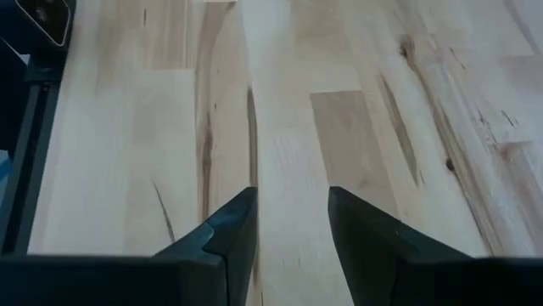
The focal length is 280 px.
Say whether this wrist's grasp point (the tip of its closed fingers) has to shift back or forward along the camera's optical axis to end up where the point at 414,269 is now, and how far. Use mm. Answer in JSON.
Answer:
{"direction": "back", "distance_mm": 54}

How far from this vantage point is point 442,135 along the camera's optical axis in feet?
0.693

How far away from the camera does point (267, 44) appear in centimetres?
23.2

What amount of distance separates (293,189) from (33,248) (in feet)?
0.523

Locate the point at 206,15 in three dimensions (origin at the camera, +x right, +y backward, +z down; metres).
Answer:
(-0.056, -0.239, -0.119)

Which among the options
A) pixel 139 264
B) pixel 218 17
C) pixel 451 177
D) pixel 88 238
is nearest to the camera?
pixel 139 264

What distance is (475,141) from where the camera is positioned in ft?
0.694

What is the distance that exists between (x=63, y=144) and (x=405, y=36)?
0.950ft

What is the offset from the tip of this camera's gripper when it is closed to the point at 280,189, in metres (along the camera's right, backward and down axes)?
(-0.004, -0.076, 0.006)

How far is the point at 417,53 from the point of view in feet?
0.793

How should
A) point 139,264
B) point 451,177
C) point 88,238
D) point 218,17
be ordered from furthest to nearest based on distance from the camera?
point 218,17 > point 451,177 > point 88,238 > point 139,264

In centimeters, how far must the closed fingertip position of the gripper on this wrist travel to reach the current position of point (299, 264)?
7.7

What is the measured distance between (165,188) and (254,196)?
0.106m

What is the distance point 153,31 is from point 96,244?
168 mm

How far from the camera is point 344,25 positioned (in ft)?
0.812

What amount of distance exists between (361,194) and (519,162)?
130 millimetres

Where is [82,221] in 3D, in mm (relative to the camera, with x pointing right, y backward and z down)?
(-115, -168, 42)

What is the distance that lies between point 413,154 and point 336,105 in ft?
0.221

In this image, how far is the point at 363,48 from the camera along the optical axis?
23.9 centimetres

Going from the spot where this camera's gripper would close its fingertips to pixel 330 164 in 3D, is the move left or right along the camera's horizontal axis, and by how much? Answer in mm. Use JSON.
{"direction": "right", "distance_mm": 32}

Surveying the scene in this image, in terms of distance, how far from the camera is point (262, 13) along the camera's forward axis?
0.805 feet

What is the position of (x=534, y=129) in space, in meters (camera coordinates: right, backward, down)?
(0.213, -0.220, -0.018)

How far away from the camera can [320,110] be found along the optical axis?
212mm

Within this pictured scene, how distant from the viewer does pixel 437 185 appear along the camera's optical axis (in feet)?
0.639

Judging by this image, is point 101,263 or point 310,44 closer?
point 101,263

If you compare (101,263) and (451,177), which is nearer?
(101,263)

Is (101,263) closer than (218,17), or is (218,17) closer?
(101,263)
